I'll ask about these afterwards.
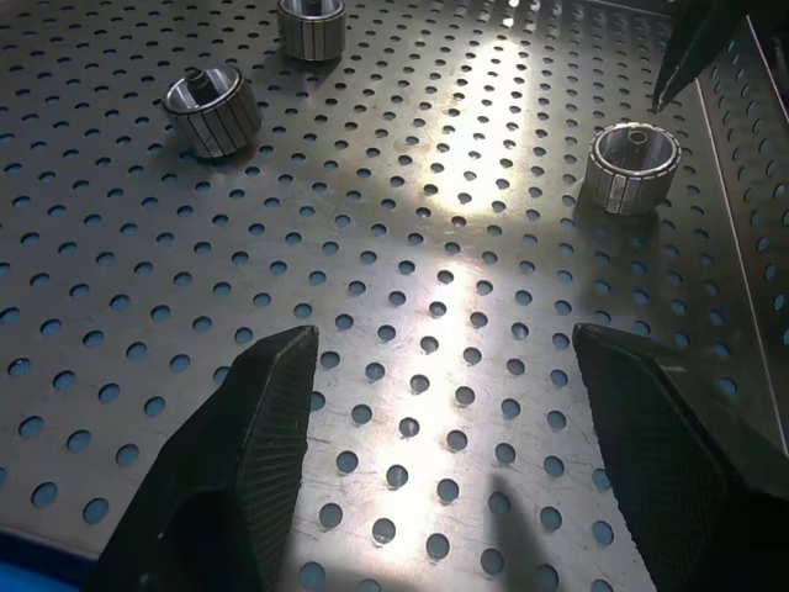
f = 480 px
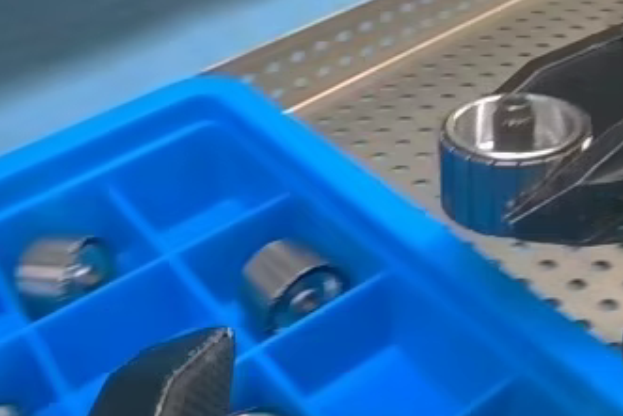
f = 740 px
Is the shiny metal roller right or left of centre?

Right

